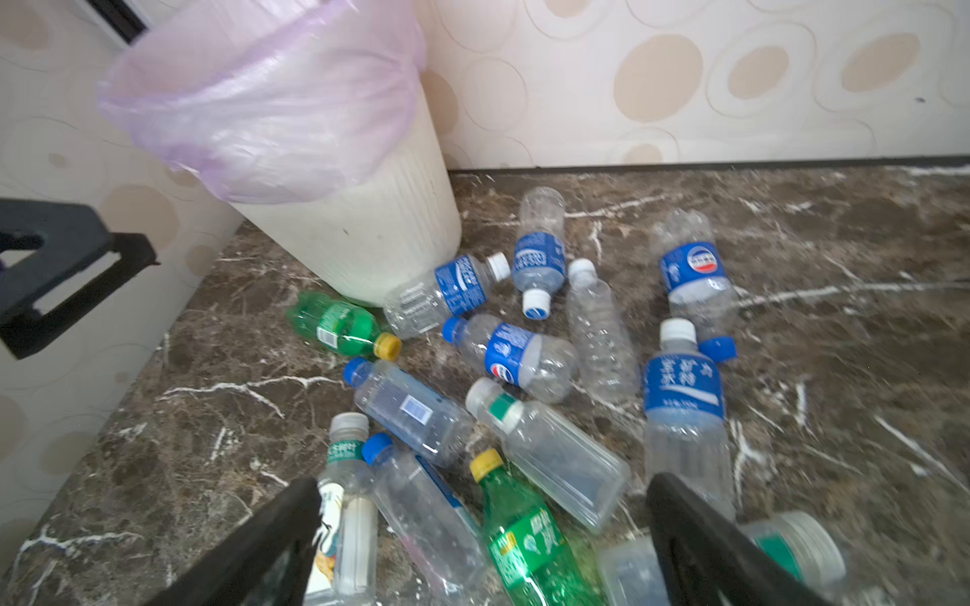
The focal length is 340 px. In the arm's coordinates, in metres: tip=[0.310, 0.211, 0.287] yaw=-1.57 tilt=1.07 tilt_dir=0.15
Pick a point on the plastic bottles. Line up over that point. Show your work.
Plastic bottles: at (524, 356)
Spot straight below the gripper: (550, 522)
Gap right in the picture ≈ -0.010 m
Gap up in the picture ≈ 0.133 m
Picture right, in the arm's axes = (cos(yaw), sin(yaw)) = (cos(-1.57), sin(-1.57)) = (0.001, -1.000)
Picture up, in the arm's axes = (-sin(yaw), cos(yaw)) = (1.000, 0.001)
Move = gap right · picture right + gap up · picture up = -0.010 · (0.001, -1.000) + 0.133 · (1.000, 0.001) = (0.133, 0.010) m
New position = tip + move = (0.310, 0.211) + (0.133, 0.010) = (0.443, 0.221) m
Length of the move = √(0.133² + 0.010²) = 0.133 m
Lined up before the move (within 0.02 m)? 0.133 ≥ 0.02, so no
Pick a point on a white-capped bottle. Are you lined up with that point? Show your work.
White-capped bottle: at (792, 546)
Spot straight below the gripper: (550, 522)
Gap right in the picture ≈ 0.168 m
Gap up in the picture ≈ -0.015 m
Picture right, in the arm's axes = (cos(yaw), sin(yaw)) = (cos(-1.57), sin(-1.57)) = (0.001, -1.000)
Picture up, in the arm's axes = (-sin(yaw), cos(yaw)) = (1.000, 0.001)
Move = gap right · picture right + gap up · picture up = 0.168 · (0.001, -1.000) + (-0.015) · (1.000, 0.001) = (-0.015, -0.168) m
New position = tip + move = (0.310, 0.211) + (-0.015, -0.168) = (0.295, 0.043) m
Length of the move = √((-0.015)² + (-0.168)²) = 0.169 m
Lined up (within 0.02 m)? 0.169 ≥ 0.02, so no
